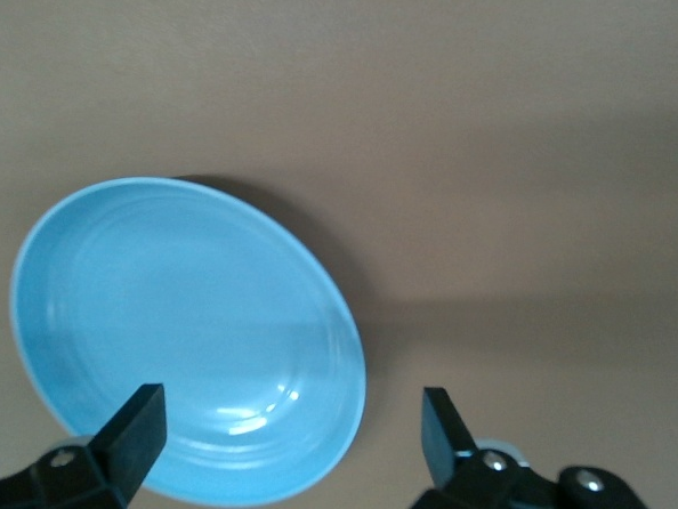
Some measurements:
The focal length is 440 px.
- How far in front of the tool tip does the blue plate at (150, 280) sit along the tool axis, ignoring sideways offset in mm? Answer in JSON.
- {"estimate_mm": 86}
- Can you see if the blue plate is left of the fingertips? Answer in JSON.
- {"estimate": true}
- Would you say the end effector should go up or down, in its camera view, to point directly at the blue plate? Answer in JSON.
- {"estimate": "up"}
